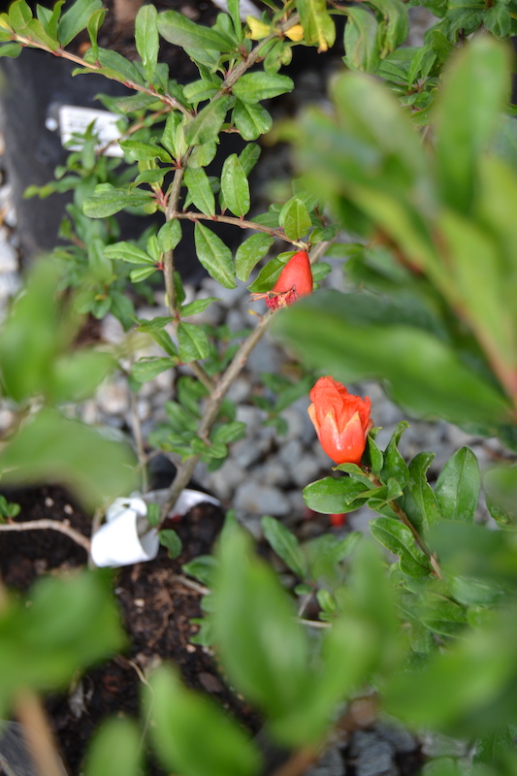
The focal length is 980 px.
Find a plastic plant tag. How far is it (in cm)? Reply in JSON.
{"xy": [124, 535], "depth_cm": 47.1}
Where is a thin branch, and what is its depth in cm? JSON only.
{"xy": [240, 224], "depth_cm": 36.4}
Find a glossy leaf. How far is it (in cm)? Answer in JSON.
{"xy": [459, 486], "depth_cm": 32.4}
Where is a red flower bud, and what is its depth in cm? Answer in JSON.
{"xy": [339, 420], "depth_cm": 33.1}
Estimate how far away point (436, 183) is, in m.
0.199
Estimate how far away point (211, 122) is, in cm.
34.5
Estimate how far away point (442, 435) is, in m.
0.683
